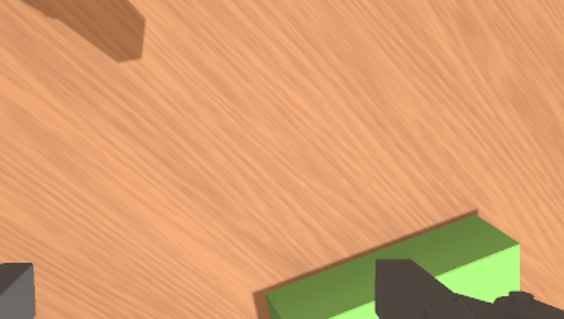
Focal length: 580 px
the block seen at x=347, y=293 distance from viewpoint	0.311 m
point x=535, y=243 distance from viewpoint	0.388 m
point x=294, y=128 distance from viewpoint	0.290 m
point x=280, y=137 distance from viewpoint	0.289 m
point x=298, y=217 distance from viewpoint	0.311 m
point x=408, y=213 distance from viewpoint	0.339 m
